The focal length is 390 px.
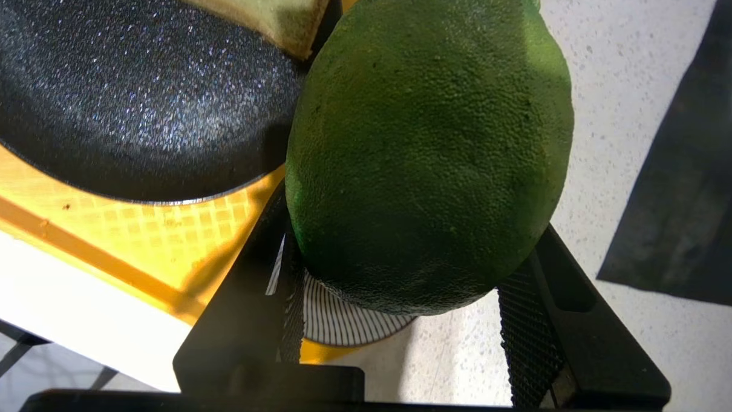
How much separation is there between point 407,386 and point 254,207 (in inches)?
7.67

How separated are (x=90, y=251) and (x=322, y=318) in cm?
14.3

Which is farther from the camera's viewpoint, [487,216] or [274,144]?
[274,144]

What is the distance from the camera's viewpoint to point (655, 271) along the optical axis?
34.8 centimetres

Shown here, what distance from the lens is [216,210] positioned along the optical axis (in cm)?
24.5

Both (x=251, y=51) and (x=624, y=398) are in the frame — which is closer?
(x=624, y=398)

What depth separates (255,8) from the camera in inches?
7.35

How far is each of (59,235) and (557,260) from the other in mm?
256

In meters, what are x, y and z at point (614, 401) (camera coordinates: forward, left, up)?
(0.065, -0.042, -0.033)

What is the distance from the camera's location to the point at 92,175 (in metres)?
0.20

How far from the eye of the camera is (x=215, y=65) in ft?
0.68

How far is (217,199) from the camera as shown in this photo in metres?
0.24

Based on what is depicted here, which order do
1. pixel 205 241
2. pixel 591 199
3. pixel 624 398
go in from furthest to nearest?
pixel 591 199, pixel 205 241, pixel 624 398

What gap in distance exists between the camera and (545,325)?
0.08m

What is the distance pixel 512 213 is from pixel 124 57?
0.694 ft

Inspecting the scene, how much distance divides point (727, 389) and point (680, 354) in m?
0.10

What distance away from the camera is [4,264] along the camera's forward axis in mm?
224

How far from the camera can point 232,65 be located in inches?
8.19

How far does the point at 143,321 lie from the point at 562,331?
0.876 ft

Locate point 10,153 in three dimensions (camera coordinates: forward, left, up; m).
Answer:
(0.207, 0.194, 0.028)

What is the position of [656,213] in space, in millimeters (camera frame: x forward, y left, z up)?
(328, -247, -7)

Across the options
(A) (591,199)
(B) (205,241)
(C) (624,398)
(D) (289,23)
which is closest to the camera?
(C) (624,398)

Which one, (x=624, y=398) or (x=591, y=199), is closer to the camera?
(x=624, y=398)
